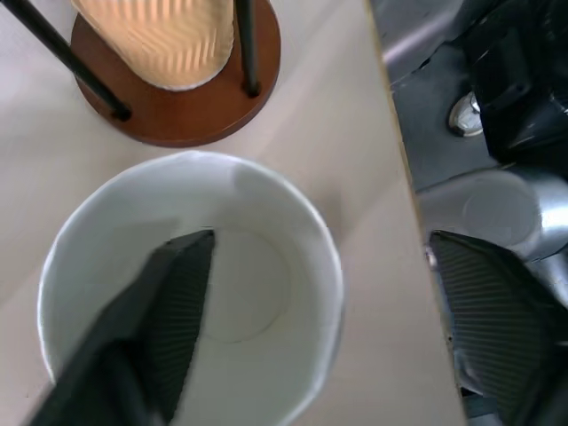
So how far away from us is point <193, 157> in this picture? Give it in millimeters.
95 millimeters

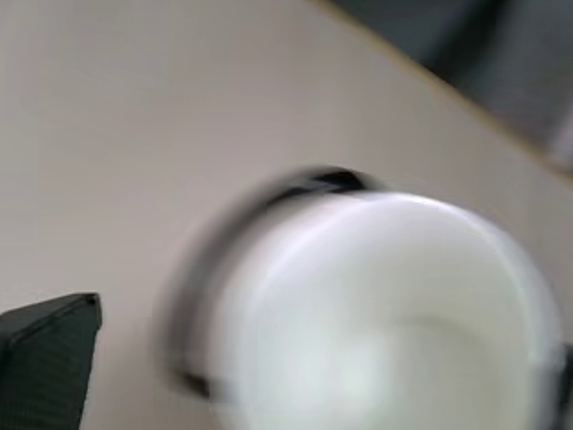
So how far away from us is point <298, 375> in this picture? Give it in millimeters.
182 millimeters

